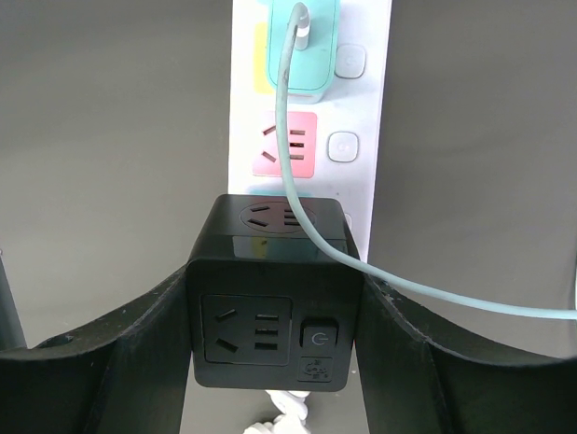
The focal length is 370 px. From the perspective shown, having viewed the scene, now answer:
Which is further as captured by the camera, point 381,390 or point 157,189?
point 157,189

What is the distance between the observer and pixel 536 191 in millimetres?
218

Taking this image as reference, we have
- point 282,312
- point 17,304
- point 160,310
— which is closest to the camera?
point 160,310

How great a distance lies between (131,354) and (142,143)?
0.17m

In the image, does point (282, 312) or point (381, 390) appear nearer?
point (381, 390)

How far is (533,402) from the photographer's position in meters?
0.05

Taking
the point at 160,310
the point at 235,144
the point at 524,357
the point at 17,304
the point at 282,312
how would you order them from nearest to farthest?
the point at 524,357 → the point at 160,310 → the point at 282,312 → the point at 235,144 → the point at 17,304

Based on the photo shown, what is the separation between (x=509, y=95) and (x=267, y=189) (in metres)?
0.15

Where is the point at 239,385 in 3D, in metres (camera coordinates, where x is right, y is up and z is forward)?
(-0.019, -0.063, 0.135)

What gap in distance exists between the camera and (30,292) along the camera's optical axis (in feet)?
0.79

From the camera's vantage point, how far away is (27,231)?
0.23 m

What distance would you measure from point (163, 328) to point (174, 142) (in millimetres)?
148

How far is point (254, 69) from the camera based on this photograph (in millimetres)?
181

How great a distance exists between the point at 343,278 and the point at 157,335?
59 millimetres

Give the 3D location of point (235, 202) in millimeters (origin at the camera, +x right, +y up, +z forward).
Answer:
(-24, 7, 161)

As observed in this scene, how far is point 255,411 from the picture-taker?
0.25 m

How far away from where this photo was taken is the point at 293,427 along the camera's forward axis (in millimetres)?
235

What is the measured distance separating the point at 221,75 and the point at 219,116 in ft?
0.08

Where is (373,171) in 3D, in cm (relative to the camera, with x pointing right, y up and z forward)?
(4.4, 2.4, 19.1)

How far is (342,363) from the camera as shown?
0.432 feet

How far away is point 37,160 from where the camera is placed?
22.4cm

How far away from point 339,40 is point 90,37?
14.4cm
